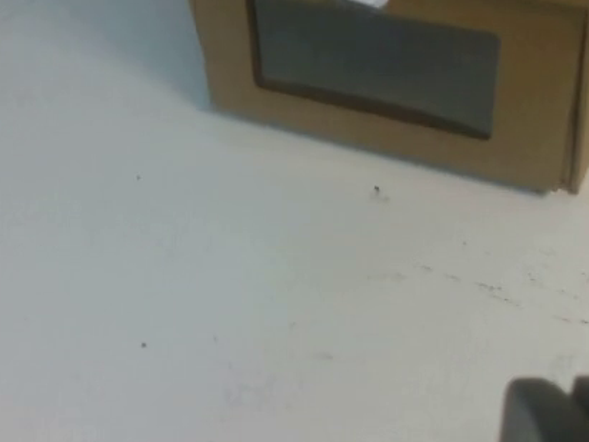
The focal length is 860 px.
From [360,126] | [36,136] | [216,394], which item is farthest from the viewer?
[36,136]

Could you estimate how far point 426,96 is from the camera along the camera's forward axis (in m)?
0.565

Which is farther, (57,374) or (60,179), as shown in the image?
(60,179)

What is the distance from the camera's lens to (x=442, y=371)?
496 millimetres

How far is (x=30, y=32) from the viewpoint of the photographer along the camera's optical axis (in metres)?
0.863

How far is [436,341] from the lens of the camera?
1.679ft

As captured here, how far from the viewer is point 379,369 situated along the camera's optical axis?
0.503m

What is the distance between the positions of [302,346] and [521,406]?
0.422 m

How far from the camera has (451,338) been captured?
0.511 meters

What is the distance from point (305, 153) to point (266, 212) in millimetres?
65

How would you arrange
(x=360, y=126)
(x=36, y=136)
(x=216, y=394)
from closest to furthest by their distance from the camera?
(x=216, y=394)
(x=360, y=126)
(x=36, y=136)

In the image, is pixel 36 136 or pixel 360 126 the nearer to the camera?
pixel 360 126

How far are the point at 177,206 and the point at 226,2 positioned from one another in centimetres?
14.9

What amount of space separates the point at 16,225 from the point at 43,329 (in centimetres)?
11.8

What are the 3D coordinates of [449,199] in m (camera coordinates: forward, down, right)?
(0.594, -0.014, 0.104)

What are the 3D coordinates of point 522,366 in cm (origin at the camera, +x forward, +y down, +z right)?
(48.9, 8.2, 12.6)

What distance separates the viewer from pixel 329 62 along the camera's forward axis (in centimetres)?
58.6

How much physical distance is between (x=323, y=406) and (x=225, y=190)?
0.210 m

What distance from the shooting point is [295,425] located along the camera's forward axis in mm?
485

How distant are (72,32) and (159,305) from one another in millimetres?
390

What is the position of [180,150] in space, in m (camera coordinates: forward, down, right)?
(0.685, -0.056, -0.090)

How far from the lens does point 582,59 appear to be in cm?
49.4

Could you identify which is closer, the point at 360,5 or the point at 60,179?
the point at 360,5
